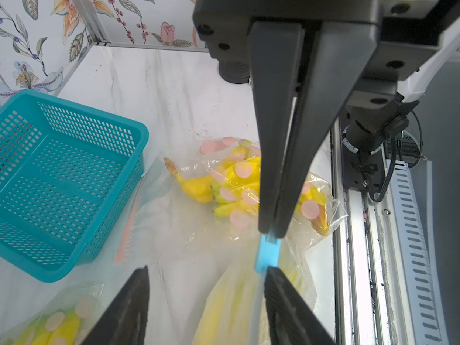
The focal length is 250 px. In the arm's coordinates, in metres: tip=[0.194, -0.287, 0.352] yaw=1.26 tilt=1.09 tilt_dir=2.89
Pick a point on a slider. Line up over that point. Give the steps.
Slider: pixel (267, 253)
Going straight down, the gripper lands at: (235, 319)
Gap right in the image ≈ 0.023 m
Gap up in the image ≈ 0.010 m
Image right, in the arm's axes = (cos(yaw), sin(yaw)) = (cos(1.26), sin(1.26)) = (0.306, 0.952)
Image up, in the arm's axes = (-sin(yaw), cos(yaw)) = (-0.952, 0.306)
Move = gap right × image right + gap up × image up = 0.023 × (0.306, 0.952) + 0.010 × (-0.952, 0.306) = (-0.002, 0.025) m
New position = tip + move = (0.194, -0.287) + (-0.002, 0.025) = (0.192, -0.262) m
Distance to move = √((-0.002)² + 0.025²) = 0.025 m
Lined up to begin with (within 0.02 m)? 0.025 ≥ 0.02, so no
